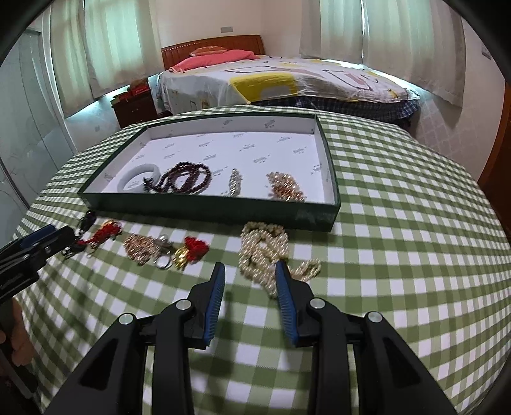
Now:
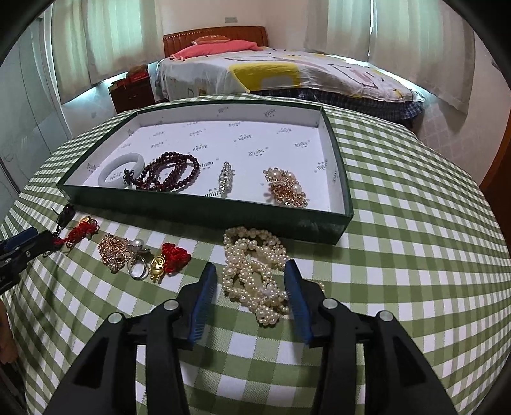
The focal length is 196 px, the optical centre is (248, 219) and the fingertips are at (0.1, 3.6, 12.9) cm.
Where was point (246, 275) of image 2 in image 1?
[258, 257]
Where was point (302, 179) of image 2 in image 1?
[300, 180]
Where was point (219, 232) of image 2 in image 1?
[233, 227]
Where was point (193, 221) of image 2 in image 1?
[208, 218]
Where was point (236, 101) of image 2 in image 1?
[238, 114]
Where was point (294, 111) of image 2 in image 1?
[291, 121]
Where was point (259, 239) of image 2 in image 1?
[267, 231]
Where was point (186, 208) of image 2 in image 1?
[202, 208]
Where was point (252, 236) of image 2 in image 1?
[262, 228]
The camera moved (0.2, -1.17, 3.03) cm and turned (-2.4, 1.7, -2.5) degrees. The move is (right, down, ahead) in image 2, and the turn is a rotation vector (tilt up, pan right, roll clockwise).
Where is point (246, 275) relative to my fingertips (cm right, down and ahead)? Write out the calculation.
Match in image 1: (258, 257)
Lens distortion: too large to triangulate
Estimated depth ≈ 11.8 cm
Right of the camera = (x - centre x) * depth / focal length = (246 - 248) * 11.8 / 196 = -0.1 cm
Down from the camera = (y - centre y) * depth / focal length = (275 - 219) * 11.8 / 196 = 3.4 cm
Offset = (right, down, depth) - fingertips = (-0.1, 3.4, 11.8) - (0.1, 3.6, 12.9) = (-0.2, -0.2, -1.1) cm
Between the fingers? yes
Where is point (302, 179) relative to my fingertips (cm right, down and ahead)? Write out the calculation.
Match in image 1: (300, 180)
Lens distortion: small
With the camera's turn undone = (300, 180) rotated by (2.4, -1.7, 2.5) degrees = (296, 174)
Disparity in x = 296 - 302 = -6 px, too small to triangulate
Estimated depth ≈ 18.3 cm
Right of the camera ≈ 5.3 cm
Down from the camera ≈ -3.9 cm
Offset = (right, down, depth) - fingertips = (5.3, -3.9, 18.3) - (0.1, 3.6, 12.9) = (5.2, -7.5, 5.4) cm
Between the fingers? no
